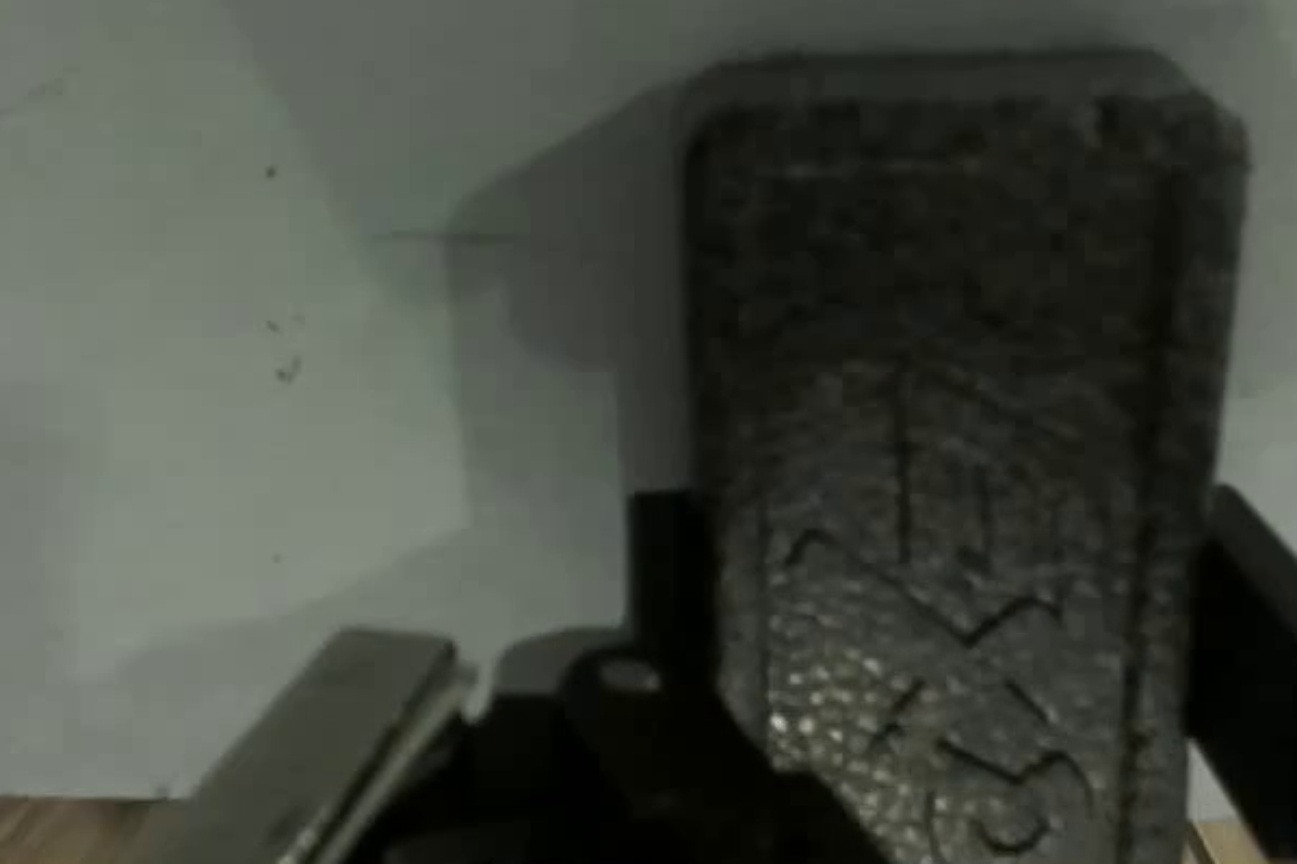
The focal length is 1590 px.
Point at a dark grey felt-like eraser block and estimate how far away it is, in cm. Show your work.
Position in the image: (962, 215)
Edge pixels: (704, 498), (1208, 489)
Size in the image = √((1208 - 704)² + (498 - 489)²) = 504 px
Real size ≈ 4.5 cm
Depth = focal length × real size / size in the image = 1590 × 4.5 / 504 = 14.2 cm
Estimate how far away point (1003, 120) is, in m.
0.135
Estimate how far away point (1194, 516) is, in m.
0.143
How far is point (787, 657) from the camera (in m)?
0.147
